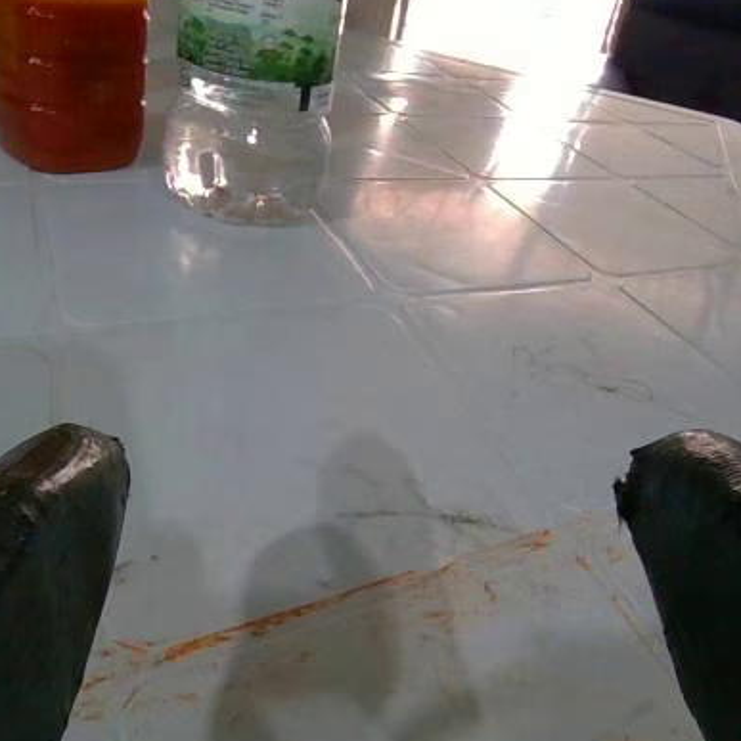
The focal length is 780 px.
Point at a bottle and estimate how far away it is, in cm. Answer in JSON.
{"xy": [246, 140], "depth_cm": 28.6}
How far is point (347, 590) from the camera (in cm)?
15.9
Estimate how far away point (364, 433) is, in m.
0.20
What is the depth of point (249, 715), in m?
0.13
